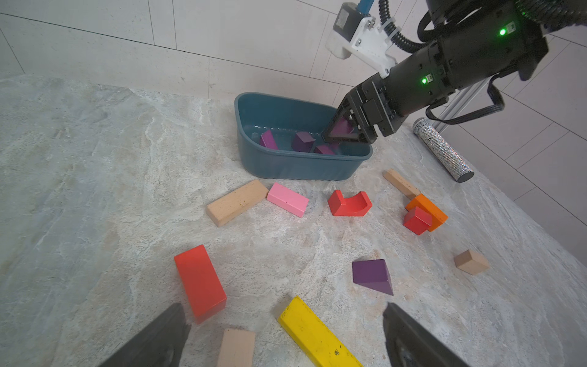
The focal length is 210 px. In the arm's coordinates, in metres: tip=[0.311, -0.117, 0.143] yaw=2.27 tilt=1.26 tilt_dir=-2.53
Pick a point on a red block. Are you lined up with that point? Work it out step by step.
Red block: pixel (206, 296)
Where the gripper would land if lowered straight down: (250, 351)
Offset right in the picture ≈ -0.047 m
Offset up in the picture ≈ 0.038 m
Picture right, in the arm's axes = (cos(yaw), sin(yaw)) = (cos(2.27), sin(2.27)) = (-0.644, 0.765)
Picture up, in the arm's axes = (-sin(yaw), cos(yaw)) = (-0.765, -0.644)
Move = offset right × picture right + offset up × picture up = -0.047 × (-0.644, 0.765) + 0.038 × (-0.765, -0.644) = (0.001, -0.060) m
New position = tip + move = (0.311, -0.117) + (0.001, -0.060) = (0.312, -0.177) m
Length of the move = √(0.001² + (-0.060)²) = 0.060 m
Lined up (within 0.02 m)? 0.060 ≥ 0.02, so no
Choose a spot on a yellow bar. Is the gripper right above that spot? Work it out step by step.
Yellow bar: pixel (308, 331)
Where the gripper would land if lowered straight down: (250, 351)
Offset right in the picture ≈ 0.057 m
Offset up in the picture ≈ 0.018 m
Picture right, in the arm's axes = (cos(yaw), sin(yaw)) = (cos(2.27), sin(2.27)) = (-0.644, 0.765)
Picture up, in the arm's axes = (-sin(yaw), cos(yaw)) = (-0.765, -0.644)
Move = offset right × picture right + offset up × picture up = 0.057 × (-0.644, 0.765) + 0.018 × (-0.765, -0.644) = (-0.050, 0.032) m
New position = tip + move = (0.311, -0.117) + (-0.050, 0.032) = (0.261, -0.085) m
Length of the move = √((-0.050)² + 0.032²) = 0.059 m
Lined up (within 0.02 m)? 0.059 ≥ 0.02, so no
